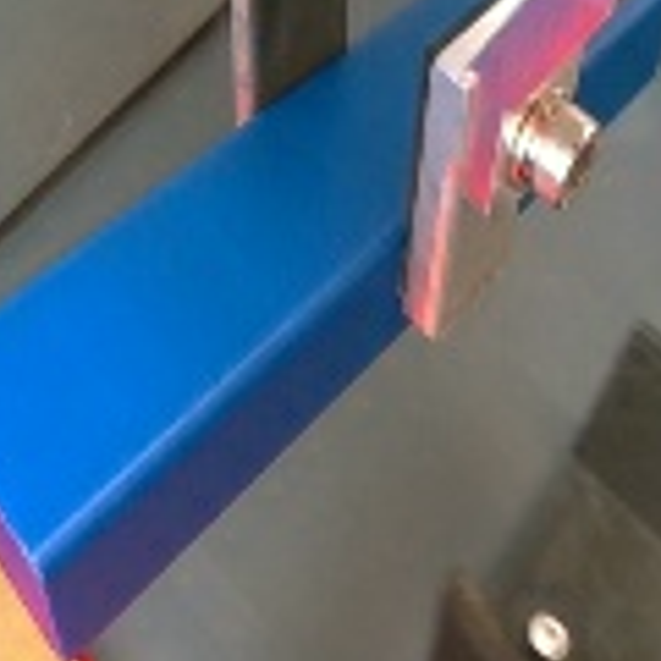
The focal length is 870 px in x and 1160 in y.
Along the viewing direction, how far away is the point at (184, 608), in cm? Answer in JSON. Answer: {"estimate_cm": 28.0}
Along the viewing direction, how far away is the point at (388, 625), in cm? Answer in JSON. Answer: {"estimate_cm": 27.6}
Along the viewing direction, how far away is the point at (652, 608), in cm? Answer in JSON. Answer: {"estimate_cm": 26.8}
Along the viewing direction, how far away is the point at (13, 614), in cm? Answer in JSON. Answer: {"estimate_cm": 23.0}
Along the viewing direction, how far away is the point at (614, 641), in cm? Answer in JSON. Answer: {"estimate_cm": 26.4}
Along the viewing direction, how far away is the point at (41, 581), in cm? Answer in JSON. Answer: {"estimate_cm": 10.9}
